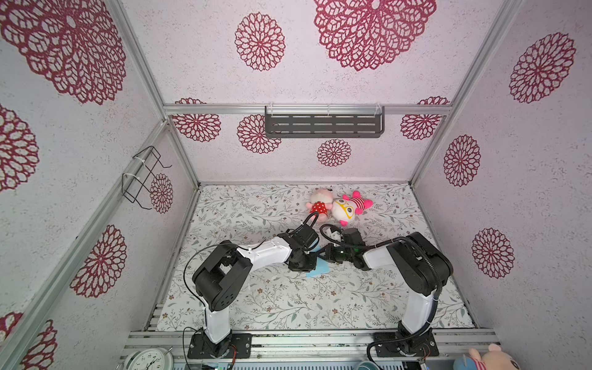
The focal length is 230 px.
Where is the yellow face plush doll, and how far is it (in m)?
(344, 209), 1.023 m
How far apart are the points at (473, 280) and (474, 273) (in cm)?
3.0
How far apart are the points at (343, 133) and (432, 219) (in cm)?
63.9
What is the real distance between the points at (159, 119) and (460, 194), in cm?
128.2
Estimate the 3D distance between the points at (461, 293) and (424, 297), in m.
0.538
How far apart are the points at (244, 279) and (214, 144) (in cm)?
79.5
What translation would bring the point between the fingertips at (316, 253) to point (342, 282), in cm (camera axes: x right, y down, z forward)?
9.7, 9.7, -7.4
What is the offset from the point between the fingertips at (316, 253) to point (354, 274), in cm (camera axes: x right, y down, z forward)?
14.8, 7.4, -5.4
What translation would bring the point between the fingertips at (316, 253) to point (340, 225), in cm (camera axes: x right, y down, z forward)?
11.7, -11.2, 6.5
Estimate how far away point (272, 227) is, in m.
1.059
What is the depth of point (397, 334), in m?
0.696
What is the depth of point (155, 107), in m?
0.915
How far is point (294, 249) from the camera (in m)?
0.668
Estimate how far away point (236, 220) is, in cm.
109.2
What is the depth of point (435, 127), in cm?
104.0
